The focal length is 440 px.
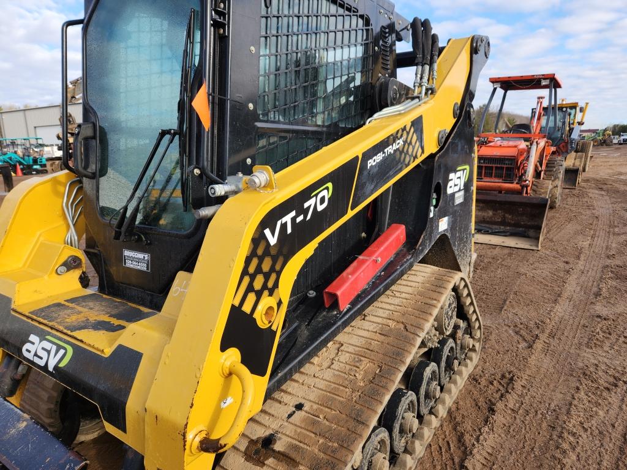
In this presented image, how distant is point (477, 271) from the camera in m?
5.84

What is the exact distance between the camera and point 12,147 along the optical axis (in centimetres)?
2291

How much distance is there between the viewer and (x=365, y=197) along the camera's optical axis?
6.24 ft

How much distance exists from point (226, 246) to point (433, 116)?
5.31ft

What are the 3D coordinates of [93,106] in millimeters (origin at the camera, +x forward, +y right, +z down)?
(2211, -1113, -651)

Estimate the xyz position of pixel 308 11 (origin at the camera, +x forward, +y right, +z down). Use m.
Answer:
(1.99, -0.02, -1.02)

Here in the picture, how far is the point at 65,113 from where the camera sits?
93.4 inches

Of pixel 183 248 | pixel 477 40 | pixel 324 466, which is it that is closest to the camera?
pixel 324 466

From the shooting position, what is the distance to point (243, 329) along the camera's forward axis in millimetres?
1348

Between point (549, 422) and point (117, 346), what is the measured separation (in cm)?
268

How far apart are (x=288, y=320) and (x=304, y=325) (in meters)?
0.08

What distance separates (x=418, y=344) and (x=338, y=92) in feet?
4.34

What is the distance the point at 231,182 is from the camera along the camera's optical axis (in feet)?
5.02

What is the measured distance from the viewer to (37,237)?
238 cm

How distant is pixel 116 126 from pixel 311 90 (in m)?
0.97

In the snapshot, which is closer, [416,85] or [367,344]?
[367,344]

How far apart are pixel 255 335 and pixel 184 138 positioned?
0.90 meters

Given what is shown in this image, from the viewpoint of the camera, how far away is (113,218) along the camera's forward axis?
218 cm

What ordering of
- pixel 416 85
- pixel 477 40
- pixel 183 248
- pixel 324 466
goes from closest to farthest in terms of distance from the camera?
pixel 324 466
pixel 183 248
pixel 416 85
pixel 477 40

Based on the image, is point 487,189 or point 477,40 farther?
point 487,189

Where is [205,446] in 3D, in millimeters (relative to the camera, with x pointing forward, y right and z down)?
(1232, -306, 598)

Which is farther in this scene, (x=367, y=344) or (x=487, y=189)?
(x=487, y=189)

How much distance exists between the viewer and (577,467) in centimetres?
244
